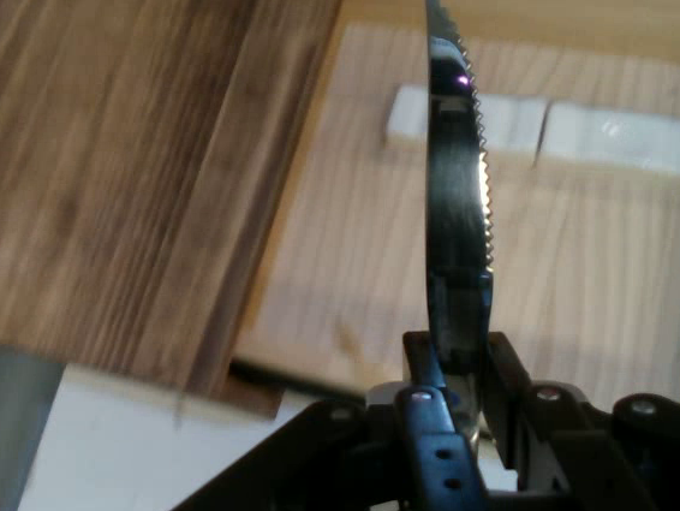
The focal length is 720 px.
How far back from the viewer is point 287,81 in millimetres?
441

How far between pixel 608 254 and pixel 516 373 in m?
0.358

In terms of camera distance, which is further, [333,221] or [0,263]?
[333,221]

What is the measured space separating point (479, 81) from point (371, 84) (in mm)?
81

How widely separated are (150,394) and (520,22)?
15.03 inches

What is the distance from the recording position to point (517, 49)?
1.776ft

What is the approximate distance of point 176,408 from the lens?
21.22 inches

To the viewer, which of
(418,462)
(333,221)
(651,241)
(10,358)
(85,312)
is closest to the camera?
(418,462)

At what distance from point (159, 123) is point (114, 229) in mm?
72

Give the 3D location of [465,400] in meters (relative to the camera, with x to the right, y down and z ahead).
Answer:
(0.030, 0.035, 0.174)

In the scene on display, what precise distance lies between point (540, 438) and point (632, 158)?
1.317 ft

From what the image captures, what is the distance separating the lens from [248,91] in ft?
1.459

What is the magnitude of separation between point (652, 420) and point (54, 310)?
36.5 cm

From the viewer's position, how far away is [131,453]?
53.5cm

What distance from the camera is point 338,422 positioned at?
13.1cm

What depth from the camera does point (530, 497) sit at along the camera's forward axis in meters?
0.106

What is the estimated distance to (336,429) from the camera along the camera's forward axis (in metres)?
0.129

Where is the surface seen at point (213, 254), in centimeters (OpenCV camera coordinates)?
(-7.3, -0.1, 41.6)

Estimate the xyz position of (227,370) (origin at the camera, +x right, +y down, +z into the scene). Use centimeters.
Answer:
(-6.3, 6.5, 40.6)

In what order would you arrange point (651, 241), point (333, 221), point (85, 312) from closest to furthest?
point (85, 312) < point (651, 241) < point (333, 221)

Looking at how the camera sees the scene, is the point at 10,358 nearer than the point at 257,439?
No

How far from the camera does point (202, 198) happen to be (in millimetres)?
428

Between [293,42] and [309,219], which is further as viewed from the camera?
[309,219]
